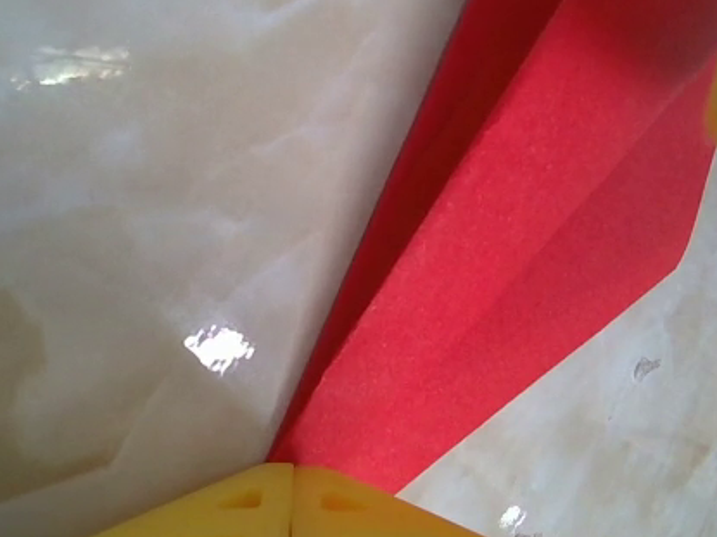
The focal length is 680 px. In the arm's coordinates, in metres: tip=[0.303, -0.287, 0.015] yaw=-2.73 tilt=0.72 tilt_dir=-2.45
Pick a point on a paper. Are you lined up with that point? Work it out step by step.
Paper: pixel (522, 232)
Spot straight below the gripper: (281, 494)
Error right in the image ≈ 0.048 m
Error up in the image ≈ 0.032 m
Image right, in the arm's axes = (cos(yaw), sin(yaw)) = (cos(-2.73), sin(-2.73)) = (-0.916, -0.400)
Image up, in the arm's axes = (-sin(yaw), cos(yaw)) = (0.400, -0.916)
Move = error right * image right + error up * image up = 0.048 * (-0.916, -0.400) + 0.032 * (0.400, -0.916) = (-0.031, -0.049) m
Target = tip + move = (0.303, -0.287) + (-0.031, -0.049) = (0.272, -0.336) m
Distance to move = sqrt((-0.031)^2 + (-0.049)^2) = 0.058 m
Lined up (within 0.02 m)? 0.058 >= 0.02, so no
